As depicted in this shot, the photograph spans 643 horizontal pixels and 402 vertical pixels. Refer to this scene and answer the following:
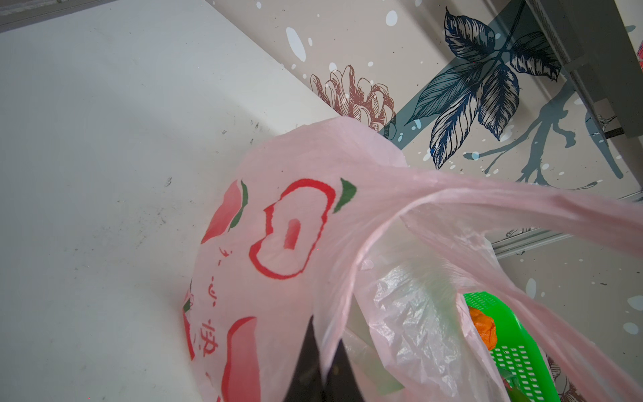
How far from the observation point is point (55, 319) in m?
0.16

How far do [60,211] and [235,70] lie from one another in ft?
1.05

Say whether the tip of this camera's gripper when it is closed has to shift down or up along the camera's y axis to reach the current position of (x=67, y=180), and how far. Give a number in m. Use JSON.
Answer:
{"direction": "up", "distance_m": 0.064}

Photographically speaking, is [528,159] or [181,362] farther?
[528,159]

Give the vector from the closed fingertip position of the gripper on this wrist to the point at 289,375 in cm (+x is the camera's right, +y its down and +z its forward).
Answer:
(-1.3, 2.3, 0.6)

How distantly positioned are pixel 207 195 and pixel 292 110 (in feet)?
0.85

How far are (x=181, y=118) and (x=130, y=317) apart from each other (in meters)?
0.22

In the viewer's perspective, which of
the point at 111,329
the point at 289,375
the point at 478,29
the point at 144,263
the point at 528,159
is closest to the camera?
the point at 289,375

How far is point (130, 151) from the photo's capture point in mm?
236

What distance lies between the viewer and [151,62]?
30.3cm

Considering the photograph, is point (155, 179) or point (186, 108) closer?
point (155, 179)

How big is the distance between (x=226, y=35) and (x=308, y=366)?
1.729 ft

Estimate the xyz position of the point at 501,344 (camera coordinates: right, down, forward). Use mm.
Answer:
(332, 254, 413)

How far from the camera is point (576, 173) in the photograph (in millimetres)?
613

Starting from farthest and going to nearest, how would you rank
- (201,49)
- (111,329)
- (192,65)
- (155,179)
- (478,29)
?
1. (478,29)
2. (201,49)
3. (192,65)
4. (155,179)
5. (111,329)

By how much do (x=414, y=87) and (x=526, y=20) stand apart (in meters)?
0.21

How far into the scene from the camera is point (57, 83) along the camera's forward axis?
0.22 m

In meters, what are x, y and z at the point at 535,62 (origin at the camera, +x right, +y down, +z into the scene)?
(0.444, -0.258, 0.463)

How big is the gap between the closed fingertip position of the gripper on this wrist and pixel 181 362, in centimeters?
16.4

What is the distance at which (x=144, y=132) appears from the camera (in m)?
0.25

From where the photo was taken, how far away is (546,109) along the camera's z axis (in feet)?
1.70

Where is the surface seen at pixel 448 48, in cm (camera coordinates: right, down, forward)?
(26.7, -28.7, 46.8)

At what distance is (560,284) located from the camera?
67.2 cm

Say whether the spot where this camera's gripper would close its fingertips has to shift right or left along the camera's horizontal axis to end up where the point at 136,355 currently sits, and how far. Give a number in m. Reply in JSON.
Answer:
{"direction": "left", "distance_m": 0.139}

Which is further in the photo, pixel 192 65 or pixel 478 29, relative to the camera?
pixel 478 29

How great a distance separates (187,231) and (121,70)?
20.8cm

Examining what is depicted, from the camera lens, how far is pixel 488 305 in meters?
0.41
